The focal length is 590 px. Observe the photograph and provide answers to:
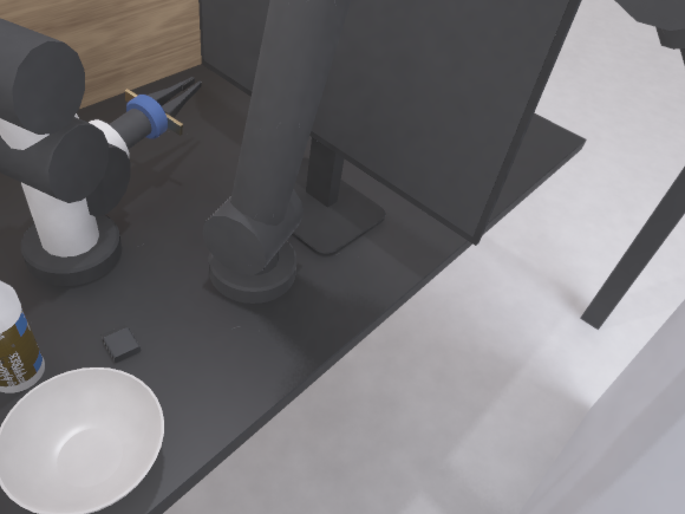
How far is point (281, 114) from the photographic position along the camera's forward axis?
0.656m

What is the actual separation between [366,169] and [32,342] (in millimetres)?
521

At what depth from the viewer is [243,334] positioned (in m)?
0.835

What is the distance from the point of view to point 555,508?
904mm

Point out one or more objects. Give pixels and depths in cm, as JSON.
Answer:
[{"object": "monitor", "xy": [406, 58], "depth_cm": 76.0}]

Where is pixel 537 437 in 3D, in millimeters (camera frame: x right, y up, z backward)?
(532, -494, -1619)

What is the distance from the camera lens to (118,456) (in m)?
0.684

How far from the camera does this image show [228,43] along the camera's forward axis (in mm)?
994

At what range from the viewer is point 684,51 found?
469 millimetres

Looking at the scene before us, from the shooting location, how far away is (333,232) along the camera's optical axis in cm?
99.5

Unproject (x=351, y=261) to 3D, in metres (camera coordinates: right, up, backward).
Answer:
(0.013, -0.007, -0.966)

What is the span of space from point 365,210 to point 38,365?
1.878 feet

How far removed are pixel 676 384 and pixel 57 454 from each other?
0.728 m

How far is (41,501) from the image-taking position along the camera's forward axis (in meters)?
0.617
